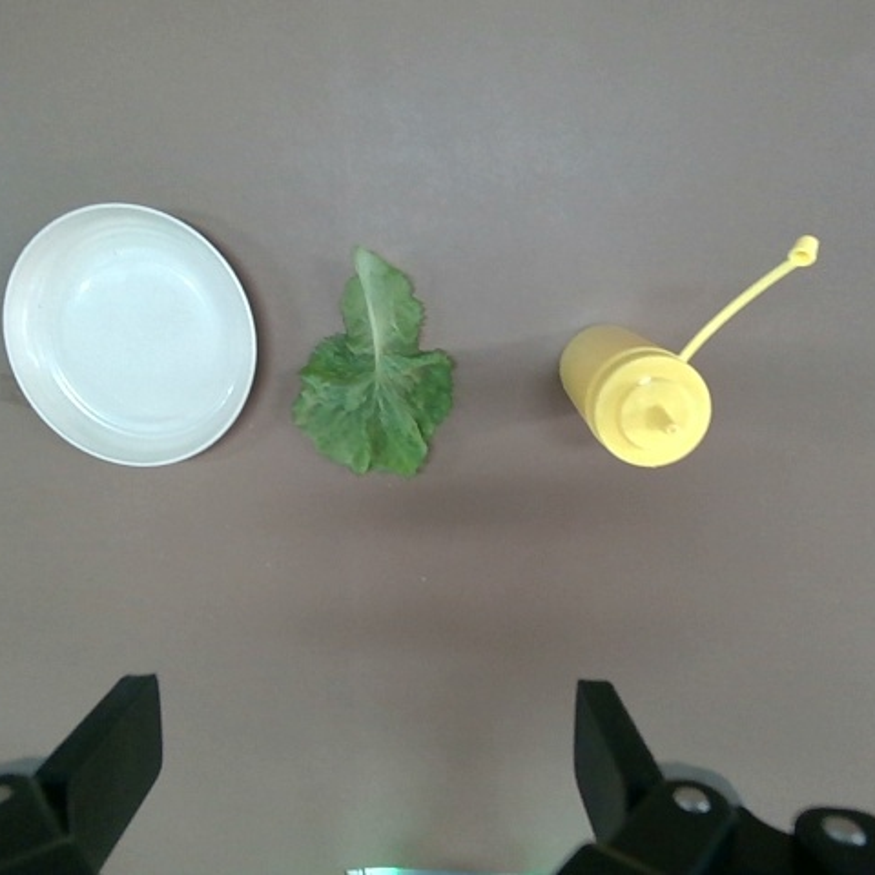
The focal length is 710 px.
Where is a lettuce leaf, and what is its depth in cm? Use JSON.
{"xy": [376, 372], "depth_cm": 53.0}
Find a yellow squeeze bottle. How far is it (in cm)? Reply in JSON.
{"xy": [637, 392], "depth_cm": 36.7}
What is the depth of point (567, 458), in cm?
55.3
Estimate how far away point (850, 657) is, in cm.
57.7
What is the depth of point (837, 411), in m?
0.526
